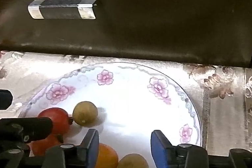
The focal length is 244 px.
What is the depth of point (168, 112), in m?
0.232
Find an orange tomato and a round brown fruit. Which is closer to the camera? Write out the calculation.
Orange tomato: at (105, 160), depth ≈ 19.1 cm
Round brown fruit: at (85, 112), depth ≈ 23.6 cm
Compare the depths: 19.1 < 23.6
Closer to the camera: orange tomato
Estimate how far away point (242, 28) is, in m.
0.234
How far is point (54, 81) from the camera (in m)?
0.265
